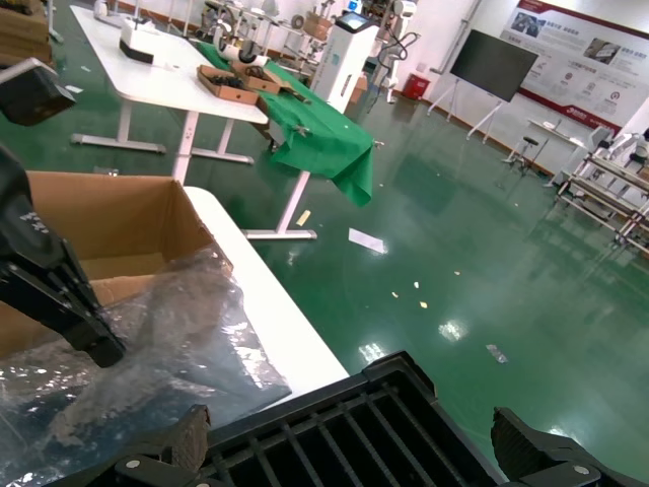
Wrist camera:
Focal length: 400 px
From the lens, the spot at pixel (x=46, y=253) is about 31 centimeters away.
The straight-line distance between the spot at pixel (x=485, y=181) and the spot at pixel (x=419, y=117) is 253 centimeters.
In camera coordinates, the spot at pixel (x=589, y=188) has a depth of 561 centimeters.
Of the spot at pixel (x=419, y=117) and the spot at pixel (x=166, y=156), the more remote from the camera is the spot at pixel (x=419, y=117).
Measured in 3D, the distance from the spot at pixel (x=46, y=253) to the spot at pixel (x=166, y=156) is 248 centimeters.
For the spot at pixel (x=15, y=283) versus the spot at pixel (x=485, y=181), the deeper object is the spot at pixel (x=485, y=181).
